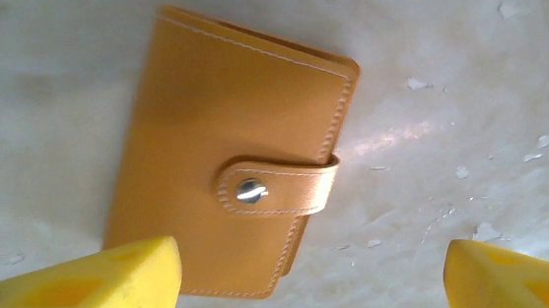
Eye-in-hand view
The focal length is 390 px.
the orange wallet at <229, 165> lateral position vs fingertips = Left 3 centimetres.
remaining stroke from the gripper tips to the orange wallet at <229, 165> = 5 centimetres.
